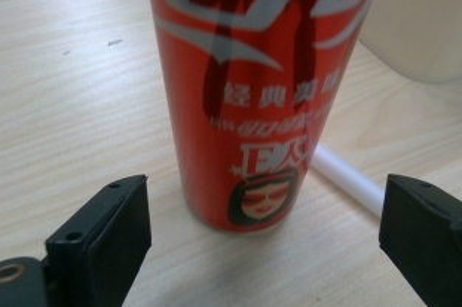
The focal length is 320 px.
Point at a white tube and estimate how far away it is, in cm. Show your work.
Location: (334, 168)
Opposite edges: (343, 188), (357, 169)
Apparent size = √((357 - 343)² + (188 - 169)²) = 24 px
Actual size ≈ 1.2 cm
Distance from the camera = focal length · actual size / apparent size = 320 · 1.2 / 24 = 16.0 cm
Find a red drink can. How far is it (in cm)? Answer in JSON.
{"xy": [256, 49], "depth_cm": 7.1}
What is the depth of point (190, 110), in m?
0.092
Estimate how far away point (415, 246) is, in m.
0.082
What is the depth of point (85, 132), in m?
0.178
